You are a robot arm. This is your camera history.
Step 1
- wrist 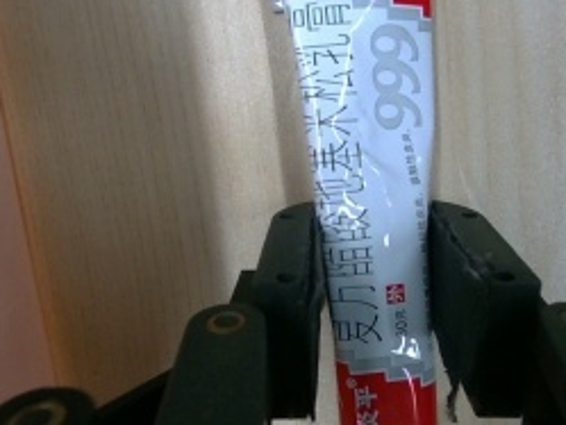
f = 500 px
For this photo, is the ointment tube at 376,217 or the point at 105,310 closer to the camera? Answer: the ointment tube at 376,217
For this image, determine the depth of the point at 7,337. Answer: ~106mm
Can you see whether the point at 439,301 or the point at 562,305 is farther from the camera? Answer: the point at 439,301
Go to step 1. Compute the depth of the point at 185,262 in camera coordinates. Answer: ~117mm
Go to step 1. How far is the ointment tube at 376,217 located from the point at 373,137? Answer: ~14mm
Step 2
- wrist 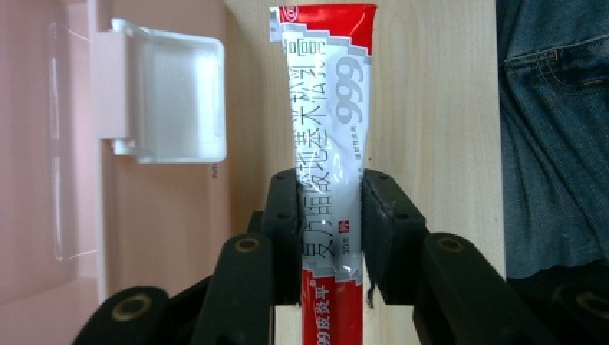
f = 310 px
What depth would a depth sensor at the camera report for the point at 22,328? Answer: ~163mm
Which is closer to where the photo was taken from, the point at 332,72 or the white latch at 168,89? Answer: the point at 332,72
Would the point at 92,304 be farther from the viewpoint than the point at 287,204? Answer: yep
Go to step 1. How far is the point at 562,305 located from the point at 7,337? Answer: ~103mm
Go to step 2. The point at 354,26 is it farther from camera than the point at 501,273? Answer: nope
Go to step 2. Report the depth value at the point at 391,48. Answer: ~207mm
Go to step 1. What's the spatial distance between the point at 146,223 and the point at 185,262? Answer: ~13mm
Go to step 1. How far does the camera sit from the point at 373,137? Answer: ~83mm
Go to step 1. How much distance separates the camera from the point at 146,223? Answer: ~118mm
